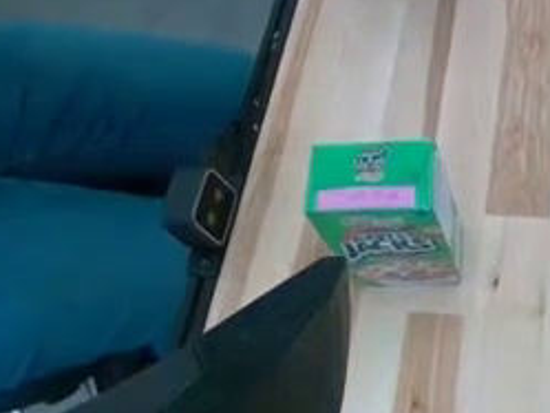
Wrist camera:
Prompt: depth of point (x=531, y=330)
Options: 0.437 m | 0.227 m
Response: 0.437 m

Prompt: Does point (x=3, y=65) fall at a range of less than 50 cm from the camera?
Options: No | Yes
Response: No

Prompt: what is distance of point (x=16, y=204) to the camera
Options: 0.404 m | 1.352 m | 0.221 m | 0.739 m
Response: 0.739 m

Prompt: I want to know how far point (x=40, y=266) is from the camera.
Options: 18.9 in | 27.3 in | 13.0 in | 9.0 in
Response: 27.3 in

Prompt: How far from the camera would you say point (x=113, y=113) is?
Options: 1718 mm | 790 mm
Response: 790 mm

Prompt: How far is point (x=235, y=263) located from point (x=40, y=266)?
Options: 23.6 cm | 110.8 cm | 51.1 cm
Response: 23.6 cm

